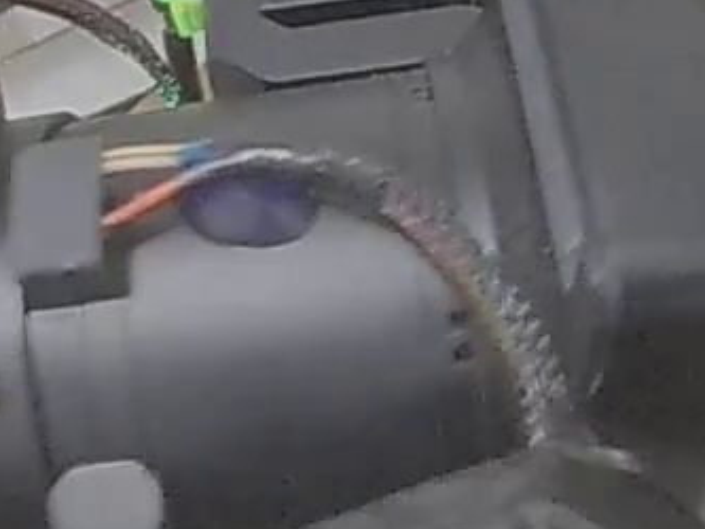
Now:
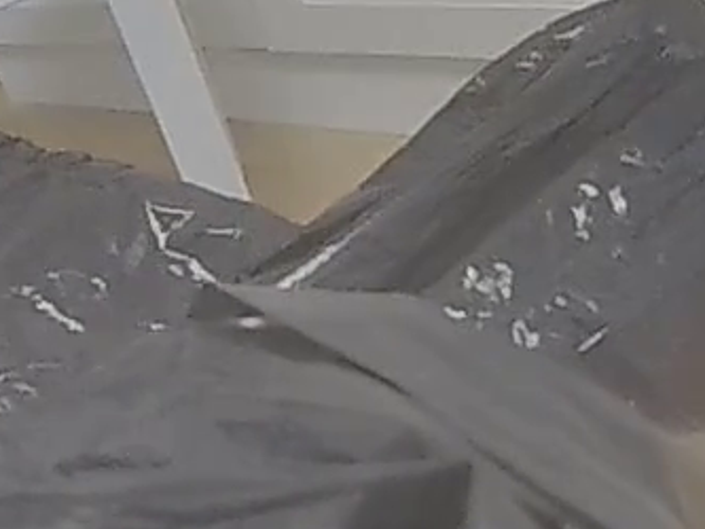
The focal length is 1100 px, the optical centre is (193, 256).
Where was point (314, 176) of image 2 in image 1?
hidden
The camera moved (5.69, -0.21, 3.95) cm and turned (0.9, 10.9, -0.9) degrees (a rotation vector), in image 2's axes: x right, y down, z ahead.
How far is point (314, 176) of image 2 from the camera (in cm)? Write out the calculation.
Same point in image 1: hidden, so can't triangulate
Estimated depth ≈ 89.1 cm
